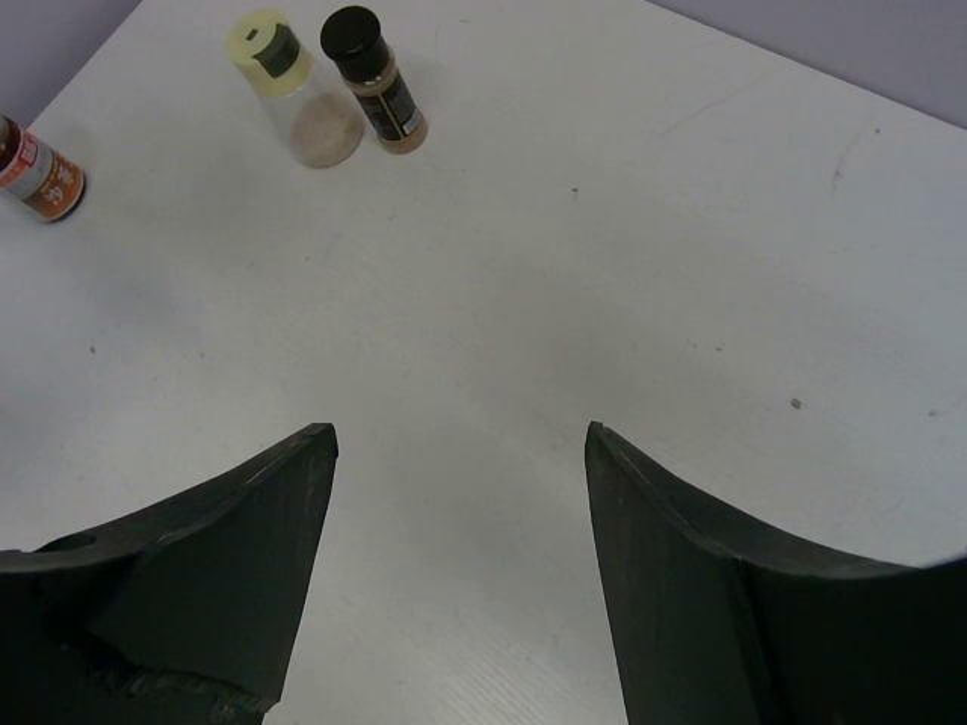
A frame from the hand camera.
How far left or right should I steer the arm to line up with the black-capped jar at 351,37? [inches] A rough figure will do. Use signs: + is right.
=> -3
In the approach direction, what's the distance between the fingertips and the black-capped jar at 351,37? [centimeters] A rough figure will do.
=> 32
